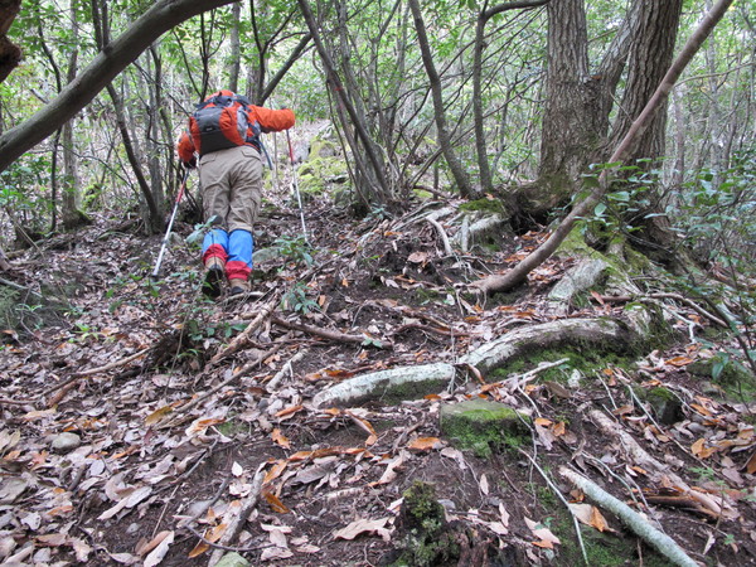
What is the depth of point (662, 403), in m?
2.707
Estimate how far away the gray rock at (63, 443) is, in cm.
302.9
